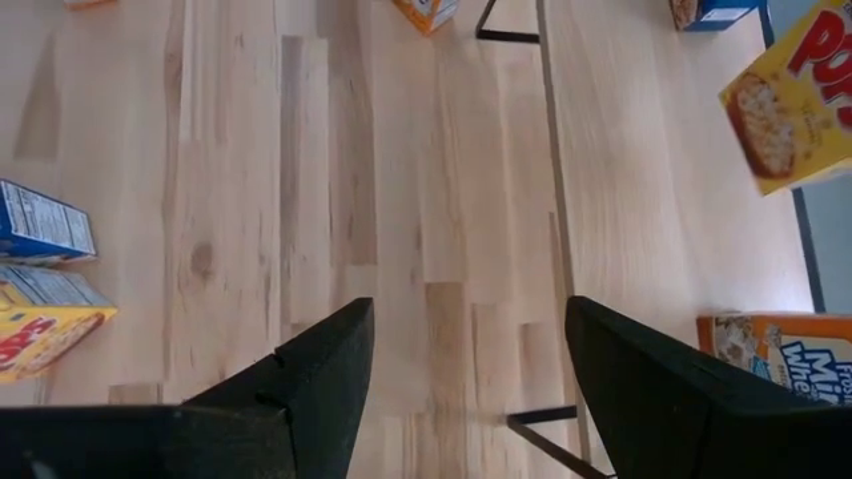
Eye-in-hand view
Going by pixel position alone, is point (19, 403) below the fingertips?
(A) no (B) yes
(B)
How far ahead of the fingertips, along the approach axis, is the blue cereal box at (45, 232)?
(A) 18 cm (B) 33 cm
(A)
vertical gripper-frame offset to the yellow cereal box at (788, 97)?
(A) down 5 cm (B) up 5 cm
(B)
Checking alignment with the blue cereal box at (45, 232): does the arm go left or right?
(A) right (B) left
(B)
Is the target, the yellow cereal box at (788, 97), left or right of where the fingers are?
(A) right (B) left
(A)
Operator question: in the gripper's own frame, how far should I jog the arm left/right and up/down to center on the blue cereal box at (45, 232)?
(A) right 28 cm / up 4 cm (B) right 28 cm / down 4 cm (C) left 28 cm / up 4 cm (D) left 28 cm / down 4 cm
(D)
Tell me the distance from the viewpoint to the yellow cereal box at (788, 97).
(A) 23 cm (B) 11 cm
(A)
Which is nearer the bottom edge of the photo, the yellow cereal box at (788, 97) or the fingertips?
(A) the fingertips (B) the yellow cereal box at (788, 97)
(A)
